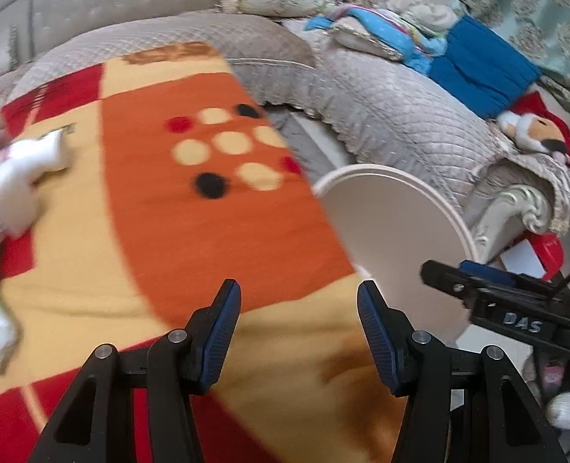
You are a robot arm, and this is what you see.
What's the distance from my viewpoint to the spot at pixel (451, 119)?
A. 596 millimeters B. 289 millimeters
A.

Is it more than 400 millimeters from the camera to the spot at pixel (433, 279)?
A. Yes B. No
B.

Camera distance of the spot at pixel (211, 377)?
A. 74 millimeters B. 49 millimeters
A.

Give me the range from the camera to the spot at pixel (251, 189).
A. 304 millimeters B. 443 millimeters C. 143 millimeters D. 209 millimeters
D.

Assess if the spot at pixel (205, 441) is at a larger distance from the camera than the spot at pixel (352, 41).
A. Yes B. No
B.

camera to the spot at pixel (347, 35) distance pls
A. 785 millimeters B. 1281 millimeters
A.

